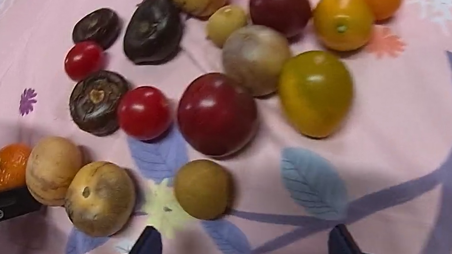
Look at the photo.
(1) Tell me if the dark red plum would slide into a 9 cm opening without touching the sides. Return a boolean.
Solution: True
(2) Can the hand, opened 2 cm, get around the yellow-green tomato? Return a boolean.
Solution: False
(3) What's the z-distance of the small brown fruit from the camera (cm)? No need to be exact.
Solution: 13 cm
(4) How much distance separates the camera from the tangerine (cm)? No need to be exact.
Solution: 14 cm
